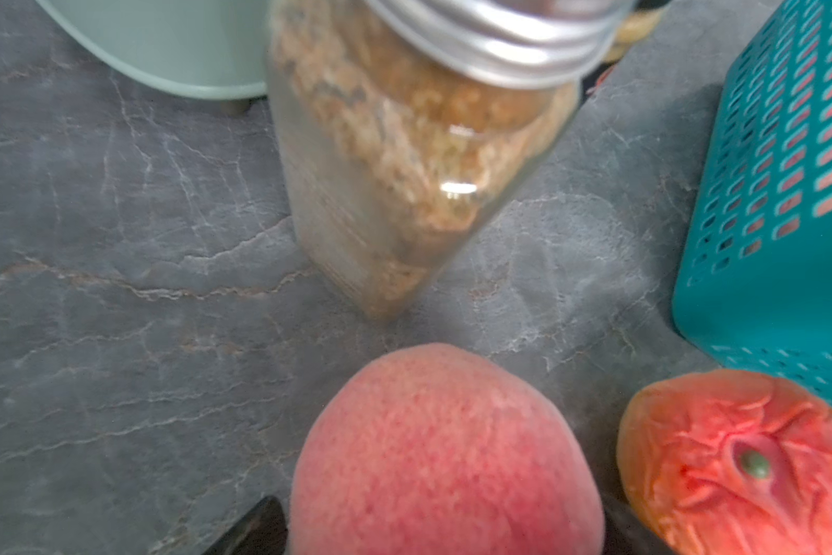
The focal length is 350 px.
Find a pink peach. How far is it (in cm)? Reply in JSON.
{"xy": [442, 483], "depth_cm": 6.3}
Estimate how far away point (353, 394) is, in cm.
8.3
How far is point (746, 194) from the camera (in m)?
0.155
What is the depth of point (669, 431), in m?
0.114
